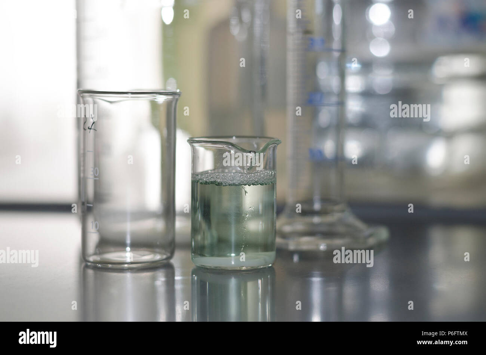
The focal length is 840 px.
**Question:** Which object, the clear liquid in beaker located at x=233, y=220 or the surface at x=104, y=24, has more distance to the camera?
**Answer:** The surface at x=104, y=24

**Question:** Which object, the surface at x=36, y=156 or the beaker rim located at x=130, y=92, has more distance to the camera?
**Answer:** The surface at x=36, y=156

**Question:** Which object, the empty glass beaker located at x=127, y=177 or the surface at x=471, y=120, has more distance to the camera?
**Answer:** The surface at x=471, y=120

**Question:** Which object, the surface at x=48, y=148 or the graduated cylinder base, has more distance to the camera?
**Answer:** The surface at x=48, y=148

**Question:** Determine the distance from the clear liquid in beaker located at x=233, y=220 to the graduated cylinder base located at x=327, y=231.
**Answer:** ~6.9 cm

